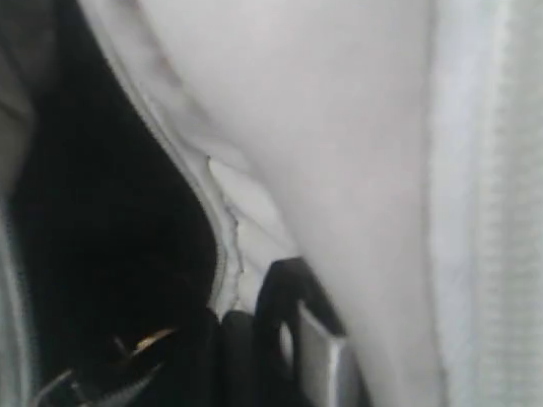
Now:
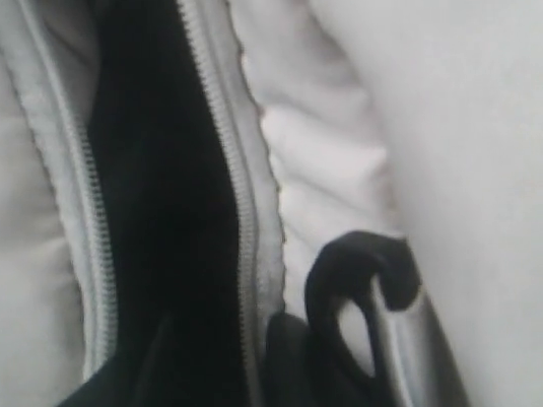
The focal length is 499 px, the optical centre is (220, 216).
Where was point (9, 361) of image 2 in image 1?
out of view
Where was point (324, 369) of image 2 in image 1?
on the gripper
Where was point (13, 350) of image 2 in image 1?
out of view
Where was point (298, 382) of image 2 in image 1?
on the gripper
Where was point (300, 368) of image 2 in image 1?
on the gripper
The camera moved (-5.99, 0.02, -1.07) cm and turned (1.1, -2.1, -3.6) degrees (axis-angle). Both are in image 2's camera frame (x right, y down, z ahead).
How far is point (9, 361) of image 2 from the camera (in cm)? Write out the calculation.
In image 1: out of view, so can't triangulate
Depth ≈ 10.2 cm
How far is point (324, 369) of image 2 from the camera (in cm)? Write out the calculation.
In image 1: it moves with the camera, so can't triangulate
Depth ≈ 9.0 cm
